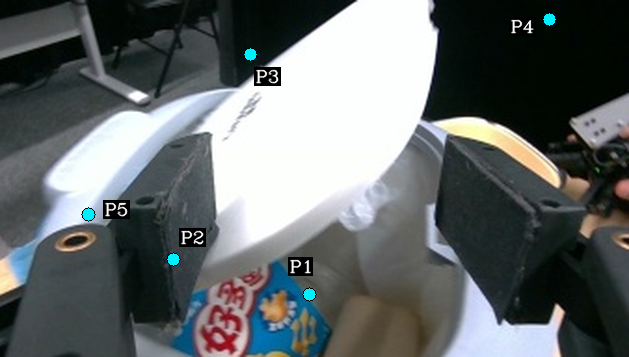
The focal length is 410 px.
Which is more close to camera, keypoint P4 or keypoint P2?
keypoint P2
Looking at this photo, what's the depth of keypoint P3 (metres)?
1.629
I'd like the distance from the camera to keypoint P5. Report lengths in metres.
0.163
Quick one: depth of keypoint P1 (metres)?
0.334
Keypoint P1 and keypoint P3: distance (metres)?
1.450
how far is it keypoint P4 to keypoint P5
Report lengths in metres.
1.055
